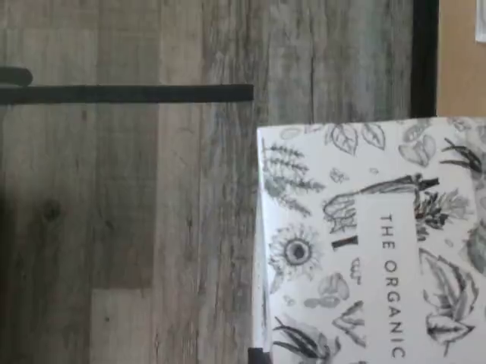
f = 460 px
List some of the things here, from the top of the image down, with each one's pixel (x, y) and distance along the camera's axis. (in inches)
black metal bar: [424, 76]; 19.1 in
black metal bar: [233, 92]; 19.5 in

